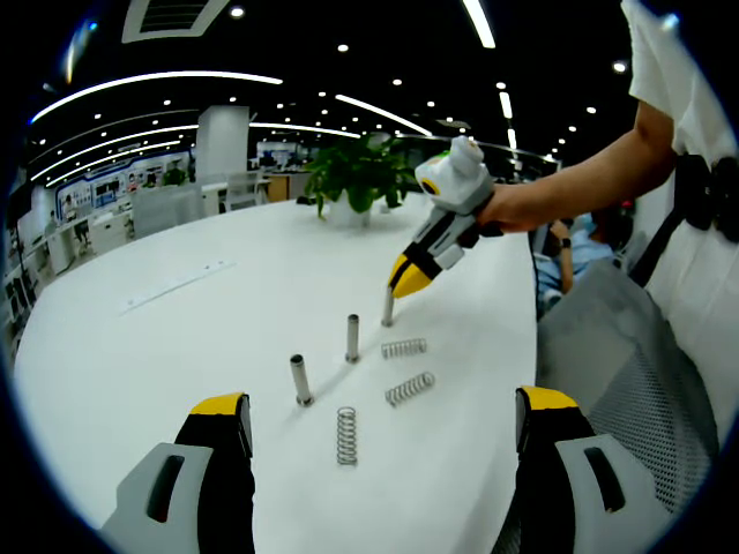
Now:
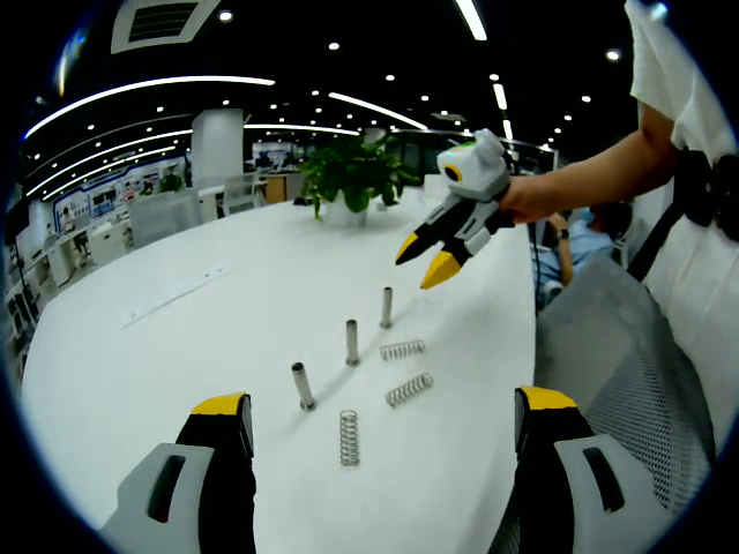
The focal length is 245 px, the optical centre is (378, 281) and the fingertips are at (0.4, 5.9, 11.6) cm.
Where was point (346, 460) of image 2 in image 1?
[343, 459]
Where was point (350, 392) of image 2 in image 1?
[349, 389]
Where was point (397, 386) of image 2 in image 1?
[398, 384]
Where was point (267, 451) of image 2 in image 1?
[265, 448]
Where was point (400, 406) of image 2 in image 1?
[400, 405]
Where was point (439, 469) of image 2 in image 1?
[439, 469]
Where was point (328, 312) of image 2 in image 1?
[328, 309]
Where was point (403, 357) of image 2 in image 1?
[404, 355]
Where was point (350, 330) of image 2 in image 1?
[351, 325]
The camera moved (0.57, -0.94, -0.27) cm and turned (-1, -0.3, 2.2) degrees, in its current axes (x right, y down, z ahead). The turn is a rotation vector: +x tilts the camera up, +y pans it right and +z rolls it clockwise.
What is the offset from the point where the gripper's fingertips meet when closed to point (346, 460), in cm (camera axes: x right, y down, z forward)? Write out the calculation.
Match in image 1: (343, 459)
Lens distortion: too large to triangulate
Depth ≈ 16.7 cm
Right of the camera ≈ -2.7 cm
Down from the camera ≈ 15.3 cm
Offset = (right, down, depth) - fingertips = (-2.7, 15.3, 16.7) - (0.4, 5.9, 11.6) = (-3.1, 9.4, 5.1) cm
Between the fingers? no
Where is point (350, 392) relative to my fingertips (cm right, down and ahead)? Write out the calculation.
Match in image 1: (349, 389)
Lens distortion: small
Without the rotation = (349, 389) rotated by (1, 0.3, -2.2) degrees = (355, 385)
Parallax in y = 385 - 392 = -7 px, too small to triangulate
Depth ≈ 23.7 cm
Right of the camera ≈ -2.9 cm
Down from the camera ≈ 11.7 cm
Offset = (right, down, depth) - fingertips = (-2.9, 11.7, 23.7) - (0.4, 5.9, 11.6) = (-3.3, 5.8, 12.1) cm
Between the fingers? no
